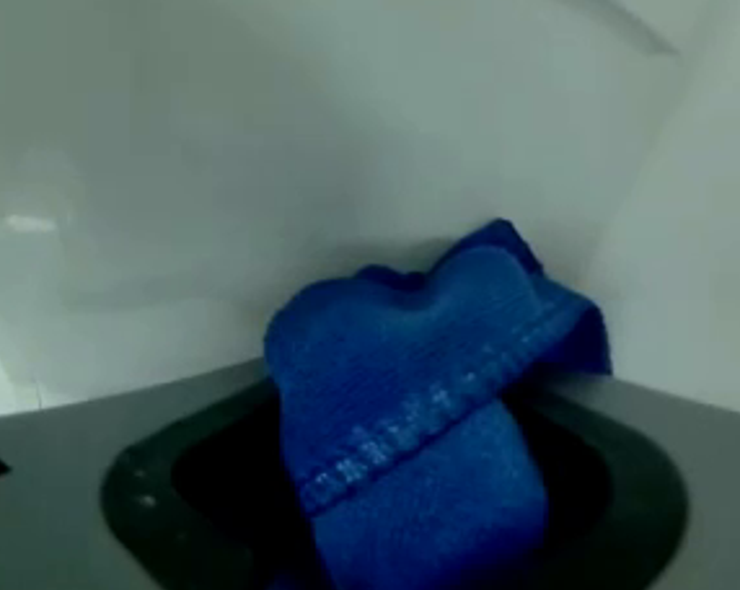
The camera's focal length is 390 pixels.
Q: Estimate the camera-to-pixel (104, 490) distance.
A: Roughly 2.1 inches
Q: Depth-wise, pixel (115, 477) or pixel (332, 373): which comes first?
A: Pixel (115, 477)
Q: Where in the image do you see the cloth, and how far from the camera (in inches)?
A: (417, 404), 2.7 inches
